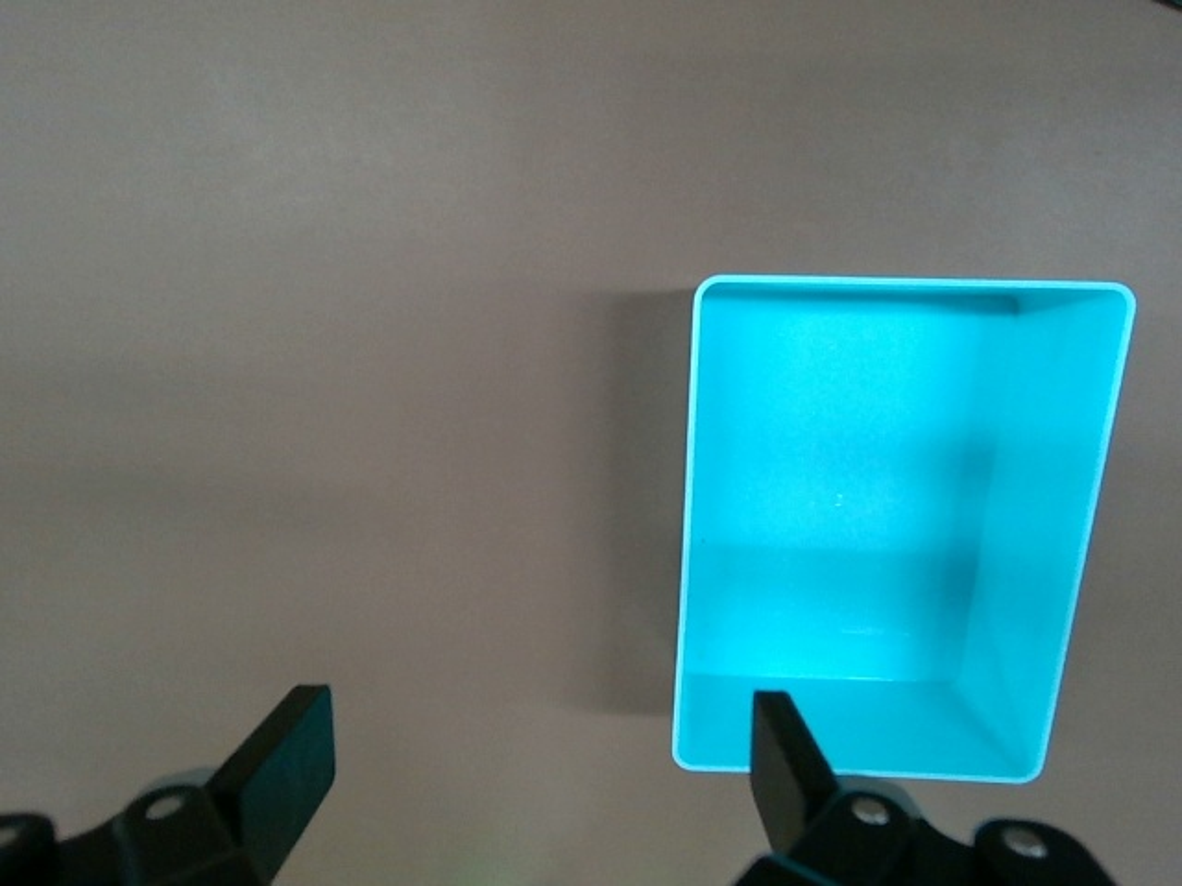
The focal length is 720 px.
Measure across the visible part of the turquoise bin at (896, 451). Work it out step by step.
Physical size ~ 24.9 cm
Opposite edges: (685, 515), (1089, 535)
Size in the image = sqrt((1089 - 685)**2 + (535 - 515)**2) = 404 px
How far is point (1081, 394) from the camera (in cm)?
40.3
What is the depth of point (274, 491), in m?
0.55
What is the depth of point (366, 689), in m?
0.59
